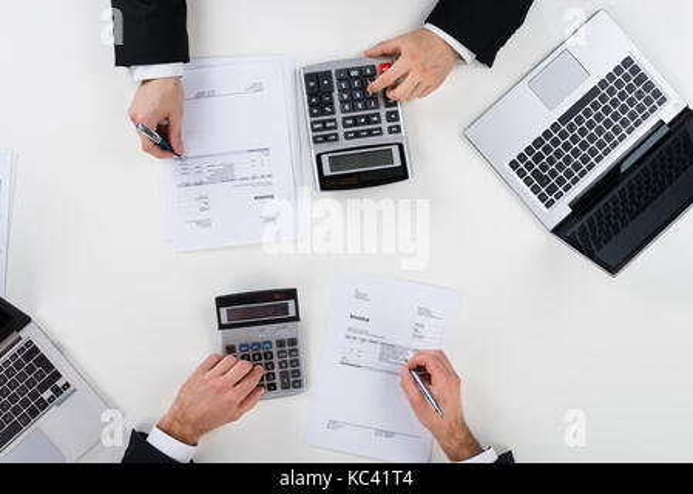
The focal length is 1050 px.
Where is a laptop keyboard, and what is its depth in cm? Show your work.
Position in the image: (588, 133)
Opposite edges: (527, 187), (649, 77)
Size in the image = √((649 − 527)² + (187 − 77)²) = 164 px
Physical size ≈ 25.2 cm
Distance = focal length × physical size / size in the image = 1050 × 25.2 / 164 = 161.3 cm
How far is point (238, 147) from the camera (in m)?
1.62
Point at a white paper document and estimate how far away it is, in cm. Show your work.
Position in the image: (233, 153)
Opposite edges: (212, 247), (256, 59)
Size in the image = √((256 − 212)² + (247 − 59)²) = 193 px
Physical size ≈ 29.8 cm
Distance = focal length × physical size / size in the image = 1050 × 29.8 / 193 = 162.1 cm
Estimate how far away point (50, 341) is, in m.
1.60
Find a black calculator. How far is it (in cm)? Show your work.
Position in the image: (354, 127)
Opposite edges: (331, 62), (374, 186)
Size in the image = √((374 − 331)² + (186 − 62)²) = 131 px
Physical size ≈ 19.9 cm
Distance = focal length × physical size / size in the image = 1050 × 19.9 / 131 = 159.5 cm
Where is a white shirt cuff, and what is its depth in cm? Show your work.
Position in the image: (454, 43)
Opposite edges: (426, 25), (476, 59)
Size in the image = √((476 − 426)² + (59 − 25)²) = 60 px
Physical size ≈ 9.1 cm
Distance = focal length × physical size / size in the image = 1050 × 9.1 / 60 = 159.2 cm
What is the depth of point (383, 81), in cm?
158.5
